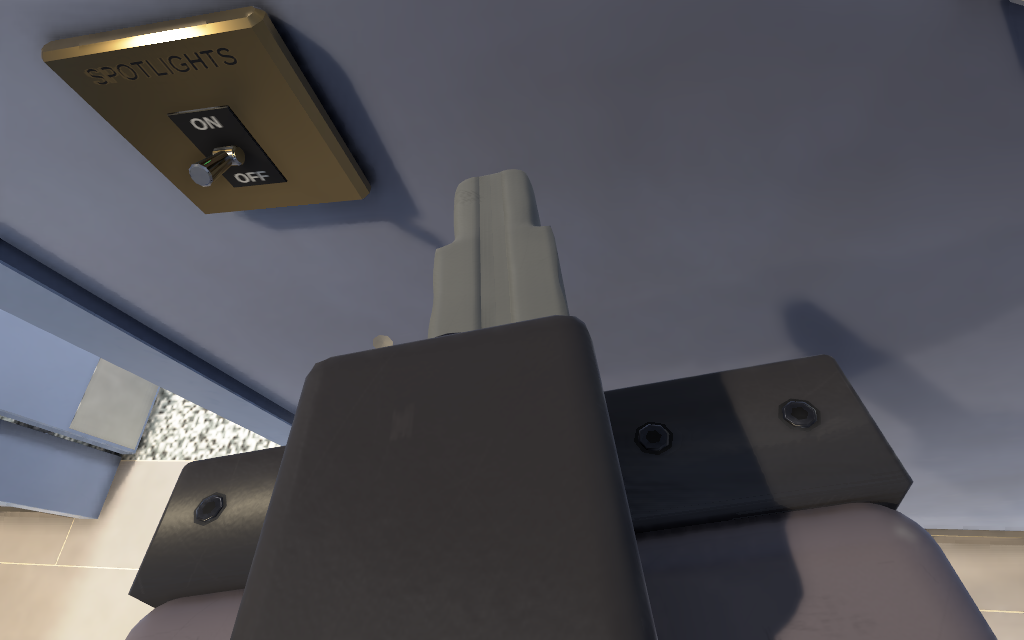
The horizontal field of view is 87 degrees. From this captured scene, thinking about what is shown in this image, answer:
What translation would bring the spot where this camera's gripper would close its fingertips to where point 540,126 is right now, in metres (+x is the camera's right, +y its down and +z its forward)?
(0.014, -0.046, 0.058)

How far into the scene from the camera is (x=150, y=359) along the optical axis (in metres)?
0.417

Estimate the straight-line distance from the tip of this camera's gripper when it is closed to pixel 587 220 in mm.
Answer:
116

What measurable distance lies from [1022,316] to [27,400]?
1672 mm

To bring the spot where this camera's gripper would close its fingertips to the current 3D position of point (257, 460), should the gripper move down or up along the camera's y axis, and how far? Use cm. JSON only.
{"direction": "down", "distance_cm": 5.0}

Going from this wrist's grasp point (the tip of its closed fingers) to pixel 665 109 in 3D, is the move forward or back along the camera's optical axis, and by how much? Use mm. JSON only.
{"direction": "forward", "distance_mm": 48}

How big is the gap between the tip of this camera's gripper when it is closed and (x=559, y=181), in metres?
0.093

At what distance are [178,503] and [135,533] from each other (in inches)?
66.23

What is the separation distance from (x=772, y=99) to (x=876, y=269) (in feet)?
0.469

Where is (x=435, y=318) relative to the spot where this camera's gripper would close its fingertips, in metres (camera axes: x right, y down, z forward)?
(-0.012, 0.029, -0.047)

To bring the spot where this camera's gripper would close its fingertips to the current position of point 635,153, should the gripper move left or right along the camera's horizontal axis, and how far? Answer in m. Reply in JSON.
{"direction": "right", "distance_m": 0.054}

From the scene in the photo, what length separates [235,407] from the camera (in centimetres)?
51.4

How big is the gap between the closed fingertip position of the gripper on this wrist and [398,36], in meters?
0.079

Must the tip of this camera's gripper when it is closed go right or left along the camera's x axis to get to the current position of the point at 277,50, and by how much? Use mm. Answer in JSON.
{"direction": "left", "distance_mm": 75}

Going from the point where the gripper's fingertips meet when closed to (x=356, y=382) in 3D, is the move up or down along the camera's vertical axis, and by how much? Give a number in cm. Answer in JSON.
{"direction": "down", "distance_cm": 3.6}

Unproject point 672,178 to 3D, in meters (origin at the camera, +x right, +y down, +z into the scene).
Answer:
(0.069, -0.061, 0.235)

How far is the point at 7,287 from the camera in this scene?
0.326 m

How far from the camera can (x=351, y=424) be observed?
0.170 feet

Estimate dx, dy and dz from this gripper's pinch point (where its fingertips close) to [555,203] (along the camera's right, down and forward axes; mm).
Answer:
(23, -24, 97)

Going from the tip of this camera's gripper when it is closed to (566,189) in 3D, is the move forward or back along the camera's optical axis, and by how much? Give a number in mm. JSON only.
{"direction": "forward", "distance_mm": 89}
